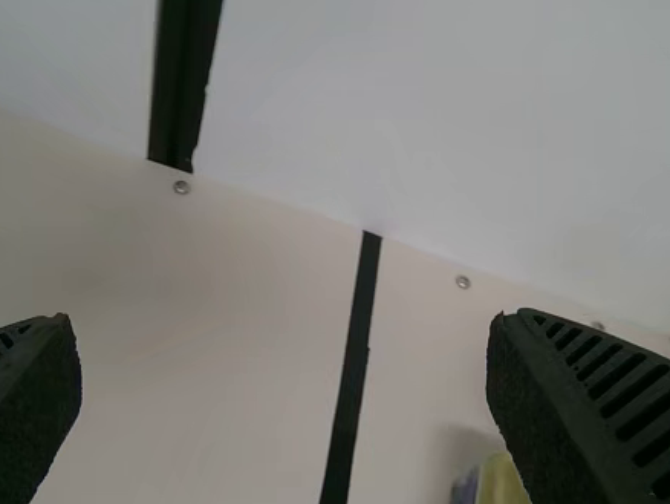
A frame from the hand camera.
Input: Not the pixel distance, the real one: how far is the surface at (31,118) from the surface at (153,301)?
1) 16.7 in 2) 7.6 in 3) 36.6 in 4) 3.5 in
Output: 2) 7.6 in
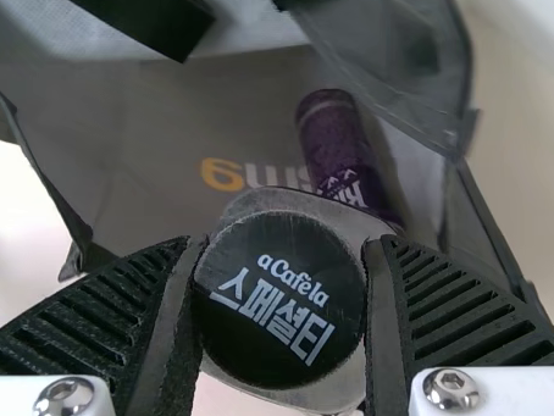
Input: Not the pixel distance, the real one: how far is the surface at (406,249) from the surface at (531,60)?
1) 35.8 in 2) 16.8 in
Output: 2) 16.8 in
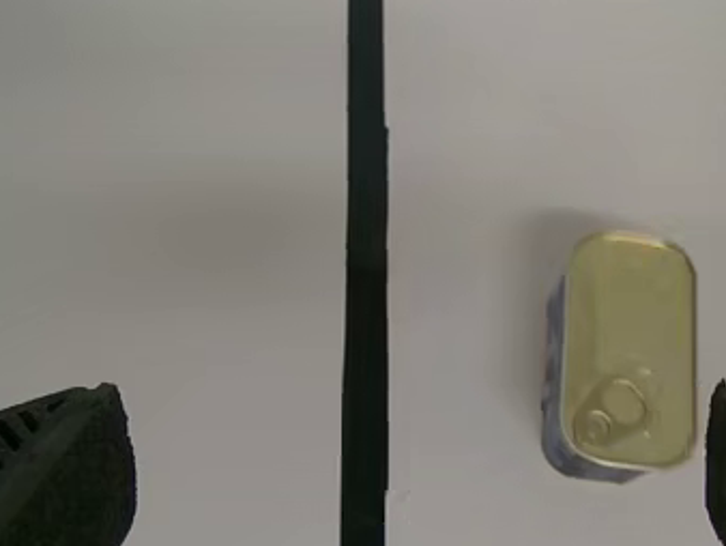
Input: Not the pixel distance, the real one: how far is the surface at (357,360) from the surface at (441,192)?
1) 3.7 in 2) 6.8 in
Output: 1) 3.7 in
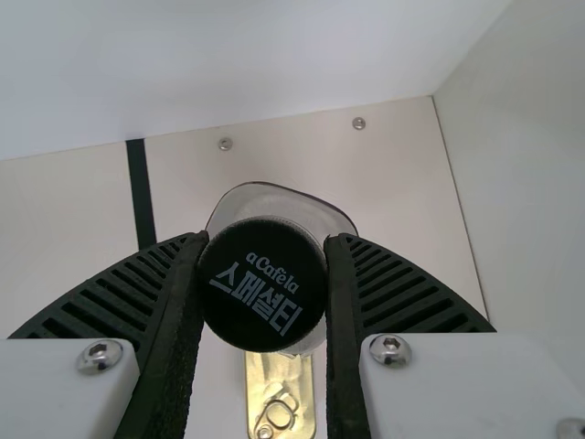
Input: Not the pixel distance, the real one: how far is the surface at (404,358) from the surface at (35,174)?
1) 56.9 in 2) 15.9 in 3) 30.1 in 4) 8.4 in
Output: 2) 15.9 in
